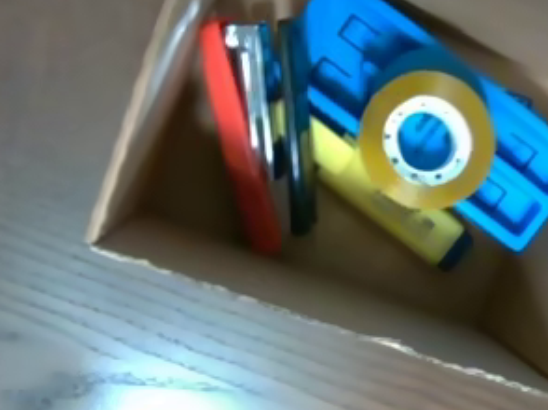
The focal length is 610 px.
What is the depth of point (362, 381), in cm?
31.9
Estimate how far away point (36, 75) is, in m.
0.27
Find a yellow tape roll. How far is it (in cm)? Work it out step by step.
Position in the image: (425, 92)
Endpoints: (358, 139), (494, 139)
Span in the image = 494 - 358 = 136 px
Real span: about 5.4 cm
Distance from the camera = focal length * real span / span in the image = 610 * 5.4 / 136 = 24.2 cm
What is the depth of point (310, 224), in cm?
27.3
